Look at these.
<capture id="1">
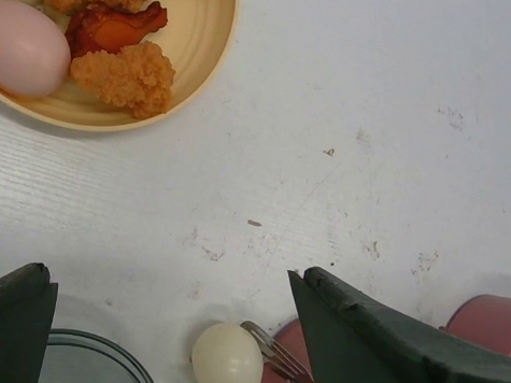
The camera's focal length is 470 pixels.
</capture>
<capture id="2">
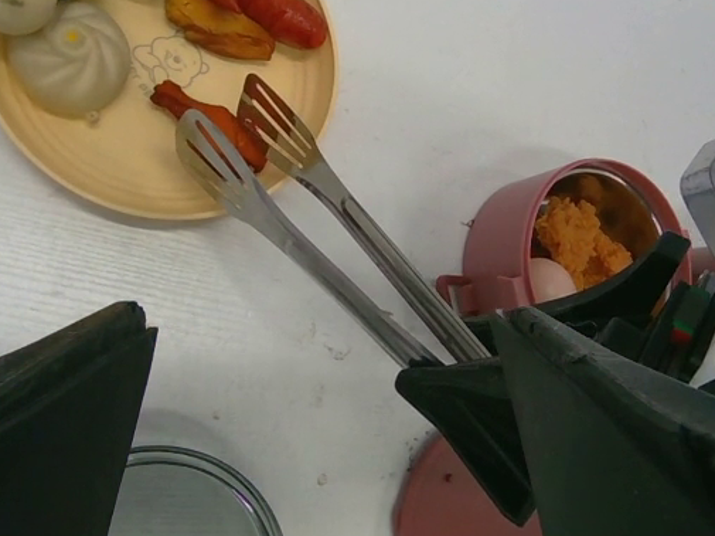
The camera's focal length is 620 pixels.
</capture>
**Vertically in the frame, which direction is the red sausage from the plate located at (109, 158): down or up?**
up

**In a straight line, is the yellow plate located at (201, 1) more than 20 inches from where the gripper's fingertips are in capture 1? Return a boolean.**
false

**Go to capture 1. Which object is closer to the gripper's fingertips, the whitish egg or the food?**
the food

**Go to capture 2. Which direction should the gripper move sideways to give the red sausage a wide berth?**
right

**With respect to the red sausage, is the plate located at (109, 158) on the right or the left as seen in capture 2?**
left

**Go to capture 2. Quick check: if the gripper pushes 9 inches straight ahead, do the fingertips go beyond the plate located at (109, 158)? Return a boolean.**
true

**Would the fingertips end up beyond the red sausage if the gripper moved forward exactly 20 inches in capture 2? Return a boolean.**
true

